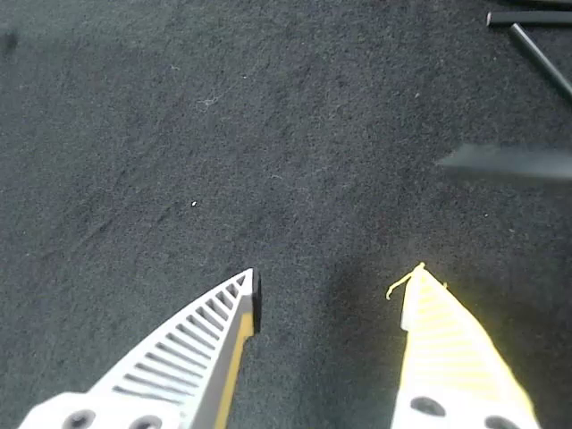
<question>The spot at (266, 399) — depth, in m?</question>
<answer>0.15 meters.</answer>
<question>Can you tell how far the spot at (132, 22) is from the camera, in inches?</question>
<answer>9 inches.</answer>
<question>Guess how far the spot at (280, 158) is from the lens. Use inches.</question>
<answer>7 inches.</answer>
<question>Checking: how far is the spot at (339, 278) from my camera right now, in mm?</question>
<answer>157 millimeters.</answer>
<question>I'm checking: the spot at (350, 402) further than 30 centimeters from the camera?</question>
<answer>No.</answer>
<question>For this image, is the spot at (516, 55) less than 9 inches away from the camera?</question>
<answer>Yes.</answer>
